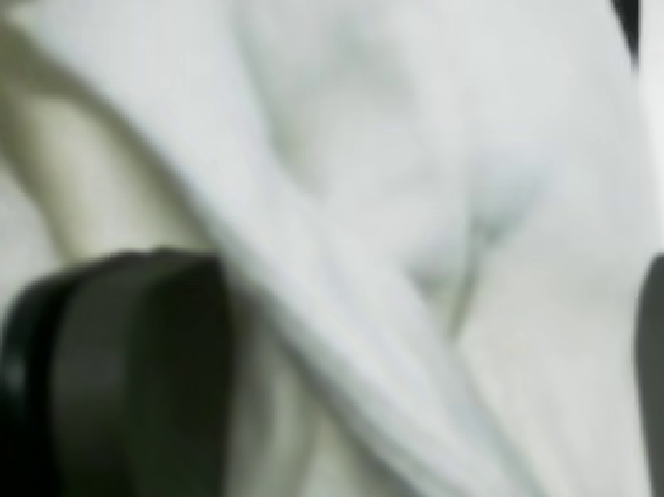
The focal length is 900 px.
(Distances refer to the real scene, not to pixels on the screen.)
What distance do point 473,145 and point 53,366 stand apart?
0.052m

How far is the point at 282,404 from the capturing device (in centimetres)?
11.0

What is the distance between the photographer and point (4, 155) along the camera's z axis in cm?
12.7

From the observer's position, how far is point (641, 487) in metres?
0.098

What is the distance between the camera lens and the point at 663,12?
120mm

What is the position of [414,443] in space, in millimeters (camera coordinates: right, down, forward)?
(9, 21, 93)

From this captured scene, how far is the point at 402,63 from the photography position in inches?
4.29

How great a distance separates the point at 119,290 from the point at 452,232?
0.038 m

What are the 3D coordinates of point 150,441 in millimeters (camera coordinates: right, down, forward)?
(-17, 19, 87)

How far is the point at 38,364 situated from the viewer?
8.4cm

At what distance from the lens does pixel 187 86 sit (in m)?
0.114

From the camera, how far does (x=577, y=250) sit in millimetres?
105

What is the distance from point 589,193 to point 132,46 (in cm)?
5.8

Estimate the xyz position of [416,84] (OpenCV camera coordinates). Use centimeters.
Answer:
(1.0, -1.9, 10.8)

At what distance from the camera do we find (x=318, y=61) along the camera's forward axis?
0.372 ft

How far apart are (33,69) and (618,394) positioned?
8.4cm
